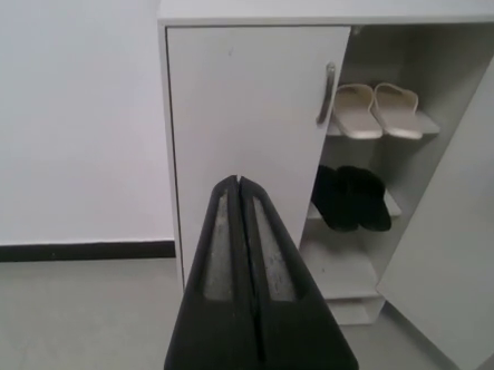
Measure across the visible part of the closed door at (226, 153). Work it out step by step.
Physical span ≈ 23.1 cm
Edges: (175, 154), (320, 153)
Apparent span = √((320 - 175)² + (154 - 153)²) = 145 px
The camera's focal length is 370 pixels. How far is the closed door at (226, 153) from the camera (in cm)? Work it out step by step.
Distance from the camera = focal length × physical span / apparent span = 370 × 23.1 / 145 = 58.9 cm
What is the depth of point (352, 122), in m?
0.64
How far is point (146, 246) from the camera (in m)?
1.08
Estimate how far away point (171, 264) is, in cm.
108.1
